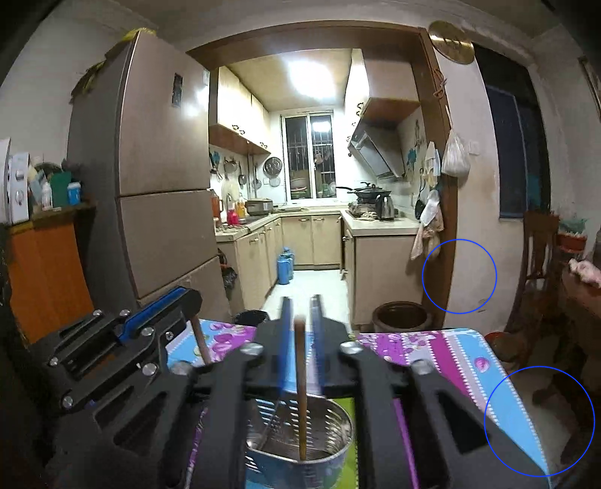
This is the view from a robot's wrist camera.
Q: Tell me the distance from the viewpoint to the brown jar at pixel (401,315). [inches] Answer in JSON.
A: {"value_in": 56.4}
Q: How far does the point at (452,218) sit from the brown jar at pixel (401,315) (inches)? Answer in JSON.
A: {"value_in": 29.1}
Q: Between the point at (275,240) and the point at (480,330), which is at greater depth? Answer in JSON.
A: {"value": "point at (275,240)"}
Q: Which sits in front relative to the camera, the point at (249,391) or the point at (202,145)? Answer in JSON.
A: {"value": "point at (249,391)"}
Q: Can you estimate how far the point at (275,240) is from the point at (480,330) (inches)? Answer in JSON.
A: {"value_in": 88.9}
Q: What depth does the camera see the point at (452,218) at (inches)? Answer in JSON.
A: {"value_in": 42.9}
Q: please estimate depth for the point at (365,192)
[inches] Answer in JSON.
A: {"value_in": 78.1}
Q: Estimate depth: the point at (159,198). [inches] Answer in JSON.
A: {"value_in": 28.9}
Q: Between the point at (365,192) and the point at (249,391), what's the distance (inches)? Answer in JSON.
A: {"value_in": 82.1}
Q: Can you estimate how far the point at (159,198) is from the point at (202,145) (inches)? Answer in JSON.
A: {"value_in": 16.3}
